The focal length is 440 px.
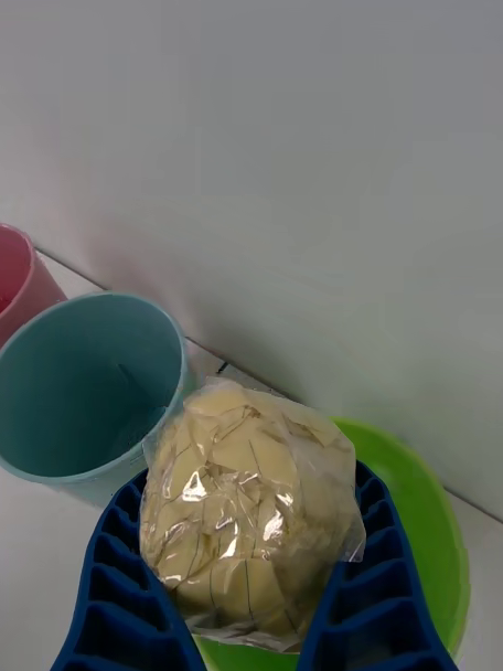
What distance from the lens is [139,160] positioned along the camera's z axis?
39.3cm

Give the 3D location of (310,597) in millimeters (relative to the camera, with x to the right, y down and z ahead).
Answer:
(13, 58, 95)

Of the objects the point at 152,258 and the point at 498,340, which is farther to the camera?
the point at 152,258

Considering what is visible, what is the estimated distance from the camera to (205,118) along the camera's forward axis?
30.9cm

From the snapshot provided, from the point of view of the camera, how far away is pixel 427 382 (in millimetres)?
365

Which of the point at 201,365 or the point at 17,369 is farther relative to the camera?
the point at 201,365

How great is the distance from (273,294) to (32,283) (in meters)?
0.229

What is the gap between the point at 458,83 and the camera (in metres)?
0.201

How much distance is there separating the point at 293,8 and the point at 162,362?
31.7cm

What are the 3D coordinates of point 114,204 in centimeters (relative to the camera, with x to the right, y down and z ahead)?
(-15.1, -14.4, 47.6)

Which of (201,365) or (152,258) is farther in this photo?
(201,365)

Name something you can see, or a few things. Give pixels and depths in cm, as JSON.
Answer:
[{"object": "green bin", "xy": [431, 558], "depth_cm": 27.9}, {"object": "trash", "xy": [244, 512], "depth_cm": 9.3}, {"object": "blue bin", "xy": [82, 396], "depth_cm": 45.5}]

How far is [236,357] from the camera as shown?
1.853ft

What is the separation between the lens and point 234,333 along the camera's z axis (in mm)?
523

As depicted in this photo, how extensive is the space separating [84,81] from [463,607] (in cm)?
45.9

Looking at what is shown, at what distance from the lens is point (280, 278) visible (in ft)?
1.272

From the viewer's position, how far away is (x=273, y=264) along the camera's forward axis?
0.380 m
